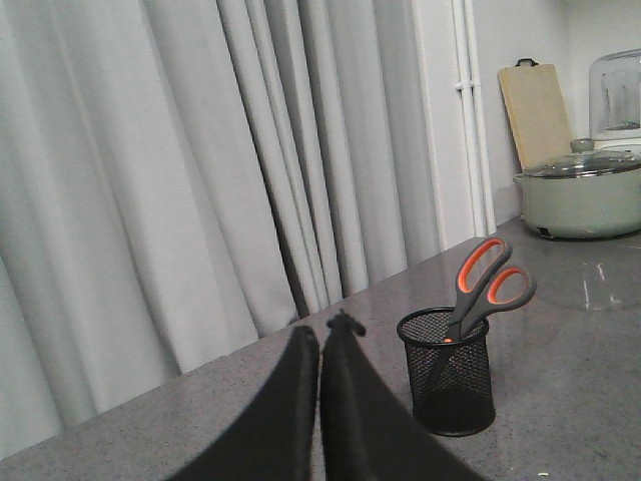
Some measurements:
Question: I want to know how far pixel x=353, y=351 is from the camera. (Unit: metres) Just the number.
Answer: 0.098

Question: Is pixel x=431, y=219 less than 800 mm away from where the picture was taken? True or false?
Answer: false

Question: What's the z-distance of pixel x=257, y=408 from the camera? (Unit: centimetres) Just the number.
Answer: 7.7

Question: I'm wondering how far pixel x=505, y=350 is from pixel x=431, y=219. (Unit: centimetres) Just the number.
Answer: 48.0

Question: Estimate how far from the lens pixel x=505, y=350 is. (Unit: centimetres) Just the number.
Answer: 61.7

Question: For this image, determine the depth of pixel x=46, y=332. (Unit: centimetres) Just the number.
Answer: 58.7

